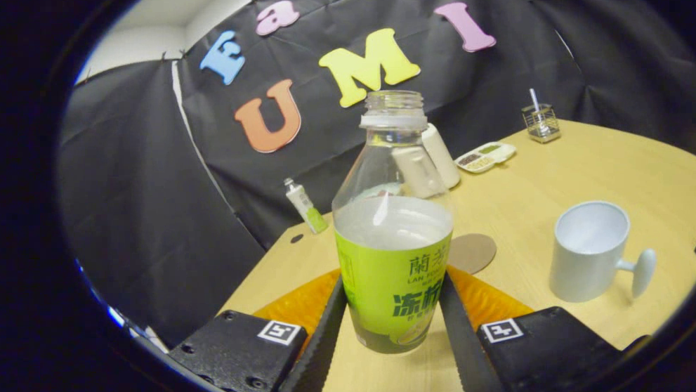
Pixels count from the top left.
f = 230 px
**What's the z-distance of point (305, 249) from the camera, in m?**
0.619 m.

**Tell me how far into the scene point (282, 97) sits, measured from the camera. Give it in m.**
0.827 m.

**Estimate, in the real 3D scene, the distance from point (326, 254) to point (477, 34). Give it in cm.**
102.6 cm.

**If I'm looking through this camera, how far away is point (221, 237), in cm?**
86.7 cm.

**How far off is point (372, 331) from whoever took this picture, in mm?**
122 mm.

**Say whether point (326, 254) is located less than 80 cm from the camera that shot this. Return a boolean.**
True

